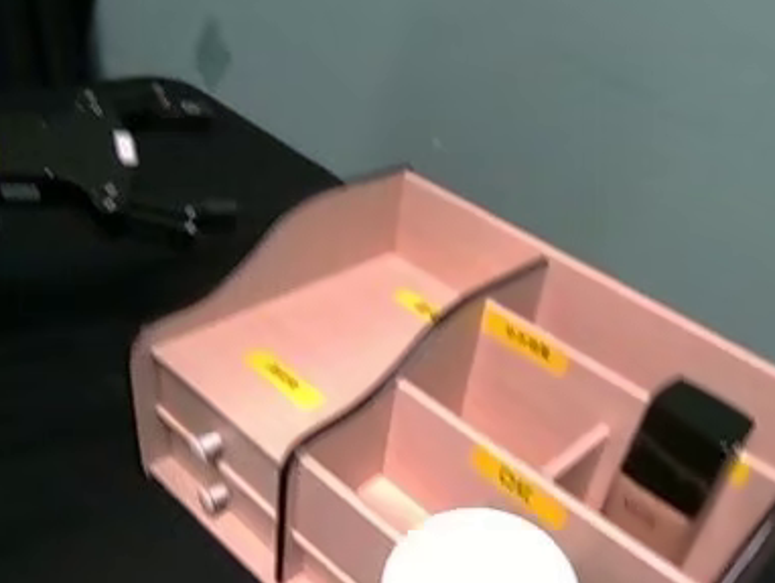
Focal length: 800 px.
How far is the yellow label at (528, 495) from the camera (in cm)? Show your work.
True size ≈ 4.9 cm
Edges: (473, 453), (565, 523)
Apparent size = √((565 − 473)² + (523 − 453)²) = 116 px
Distance from the camera = focal length × true size / apparent size = 800 × 4.9 / 116 = 33.8 cm
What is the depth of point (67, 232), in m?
0.622
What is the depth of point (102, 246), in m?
0.614
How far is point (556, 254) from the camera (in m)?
0.417
